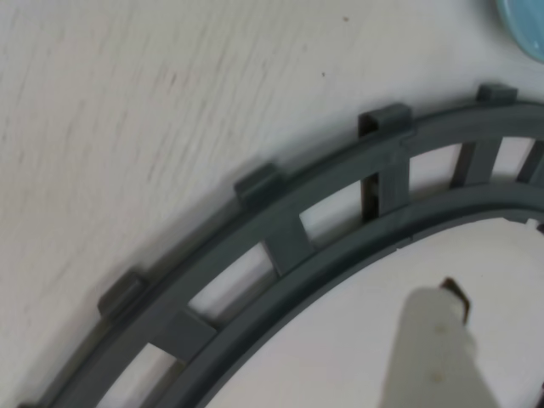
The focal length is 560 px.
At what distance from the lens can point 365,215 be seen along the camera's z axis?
150mm

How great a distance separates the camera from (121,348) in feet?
0.409

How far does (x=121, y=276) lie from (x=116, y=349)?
0.017 metres

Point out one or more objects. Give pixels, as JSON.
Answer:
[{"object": "track", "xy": [280, 234]}]

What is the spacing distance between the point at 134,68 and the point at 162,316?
0.182ft

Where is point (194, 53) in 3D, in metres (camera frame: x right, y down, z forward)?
(-0.019, -0.029, 0.109)

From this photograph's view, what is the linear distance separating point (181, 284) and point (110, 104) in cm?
4.2

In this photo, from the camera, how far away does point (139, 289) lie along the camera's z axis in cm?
12.5

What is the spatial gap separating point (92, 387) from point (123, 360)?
11 mm

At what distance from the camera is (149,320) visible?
0.409ft

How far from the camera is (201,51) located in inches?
4.32

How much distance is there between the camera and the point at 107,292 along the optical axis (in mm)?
126

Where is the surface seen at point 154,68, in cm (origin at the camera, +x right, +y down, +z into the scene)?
(-2.7, -2.6, 10.7)

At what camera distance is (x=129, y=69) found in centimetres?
10.6

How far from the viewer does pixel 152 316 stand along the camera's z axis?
0.124 m
